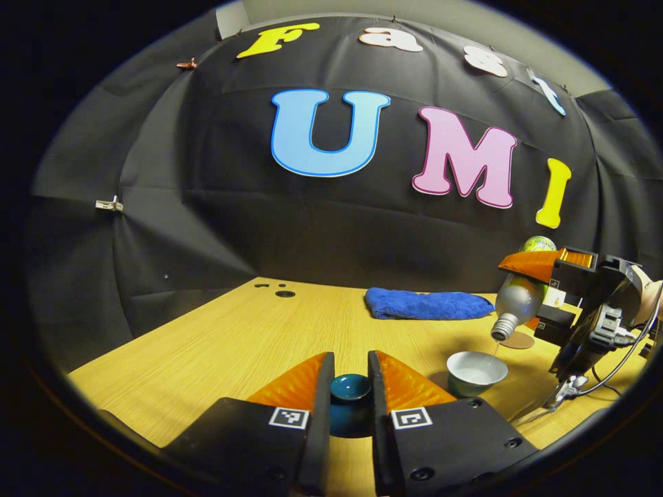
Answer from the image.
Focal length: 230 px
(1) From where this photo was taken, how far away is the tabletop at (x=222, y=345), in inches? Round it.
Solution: roughly 11 inches
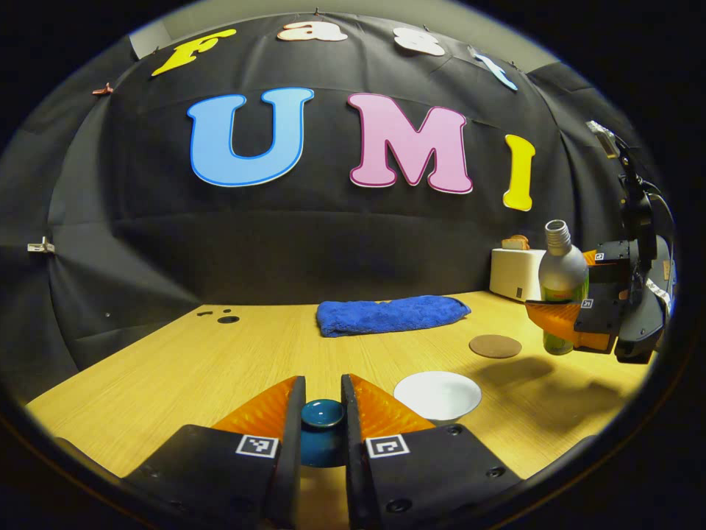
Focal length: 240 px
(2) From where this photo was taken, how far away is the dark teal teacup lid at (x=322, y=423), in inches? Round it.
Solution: roughly 3 inches
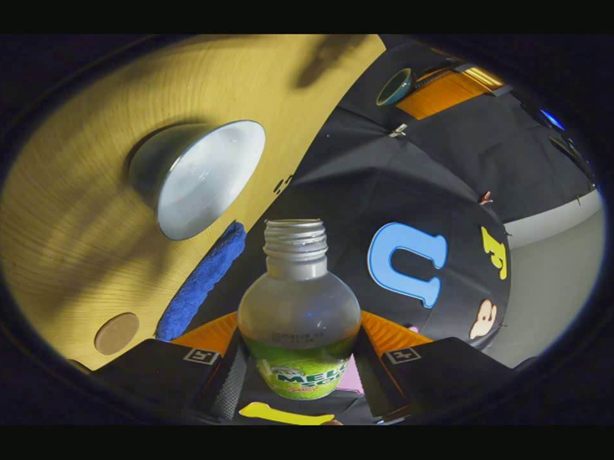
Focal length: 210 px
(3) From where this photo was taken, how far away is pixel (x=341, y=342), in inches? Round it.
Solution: roughly 3 inches
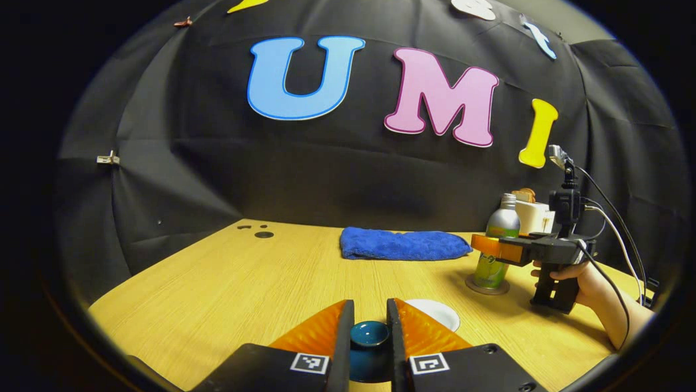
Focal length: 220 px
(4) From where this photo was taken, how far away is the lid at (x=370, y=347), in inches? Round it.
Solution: roughly 4 inches
